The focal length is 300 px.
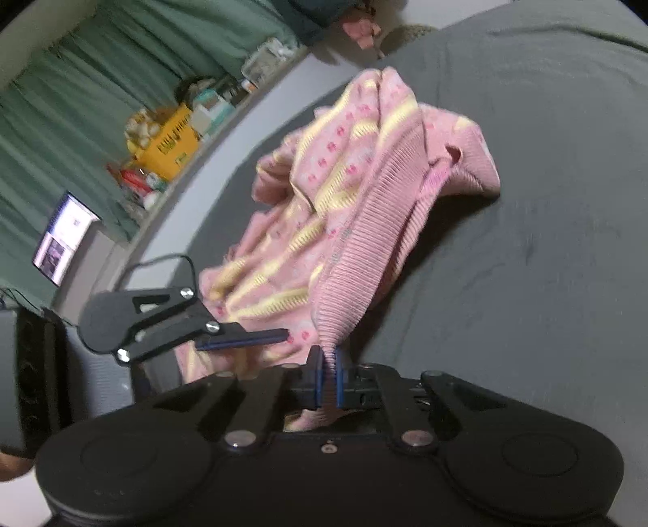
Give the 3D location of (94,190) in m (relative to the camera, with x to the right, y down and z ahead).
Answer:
(-1.110, -0.424, 1.037)

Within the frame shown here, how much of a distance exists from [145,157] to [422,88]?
1.254 metres

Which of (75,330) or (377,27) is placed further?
(377,27)

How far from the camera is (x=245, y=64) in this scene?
1.188 m

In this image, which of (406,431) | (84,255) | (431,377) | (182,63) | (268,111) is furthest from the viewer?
(182,63)

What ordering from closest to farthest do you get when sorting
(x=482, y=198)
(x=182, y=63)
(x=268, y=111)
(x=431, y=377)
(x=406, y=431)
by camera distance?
(x=406, y=431) → (x=431, y=377) → (x=482, y=198) → (x=268, y=111) → (x=182, y=63)

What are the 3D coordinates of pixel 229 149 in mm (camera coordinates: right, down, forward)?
(-353, -456, 931)

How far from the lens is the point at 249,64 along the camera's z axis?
3.855ft

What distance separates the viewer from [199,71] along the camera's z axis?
1298 mm

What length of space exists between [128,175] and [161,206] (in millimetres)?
583

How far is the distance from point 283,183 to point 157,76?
167.2 cm

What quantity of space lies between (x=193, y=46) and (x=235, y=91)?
437 millimetres

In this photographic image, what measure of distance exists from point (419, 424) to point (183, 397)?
6.2cm

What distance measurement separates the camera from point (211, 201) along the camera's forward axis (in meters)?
0.885

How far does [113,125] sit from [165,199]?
883mm

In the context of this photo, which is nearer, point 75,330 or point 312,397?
point 312,397

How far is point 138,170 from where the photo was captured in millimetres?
1088

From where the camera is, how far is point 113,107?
3.483 feet

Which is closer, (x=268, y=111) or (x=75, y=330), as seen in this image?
(x=75, y=330)

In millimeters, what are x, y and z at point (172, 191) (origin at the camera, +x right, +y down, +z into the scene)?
(-482, -272, 795)

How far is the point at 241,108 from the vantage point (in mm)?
947

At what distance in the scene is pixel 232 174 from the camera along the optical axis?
3.002 feet

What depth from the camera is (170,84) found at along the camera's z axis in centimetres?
128.3
